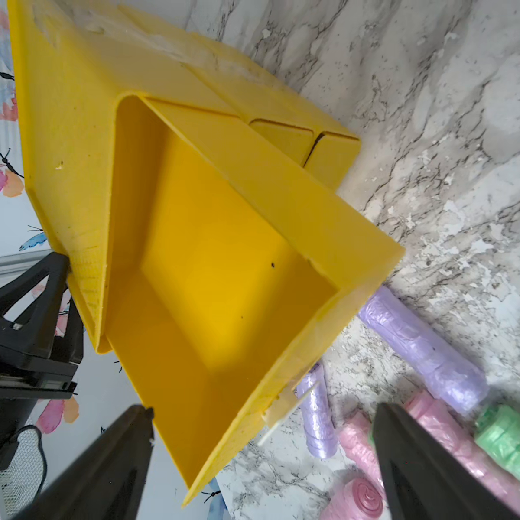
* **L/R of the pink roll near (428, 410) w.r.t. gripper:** Right
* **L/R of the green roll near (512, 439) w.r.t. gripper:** Right
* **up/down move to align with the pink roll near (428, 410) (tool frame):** 5 inches down
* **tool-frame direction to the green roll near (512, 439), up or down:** Down
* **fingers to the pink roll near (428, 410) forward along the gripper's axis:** 4 inches
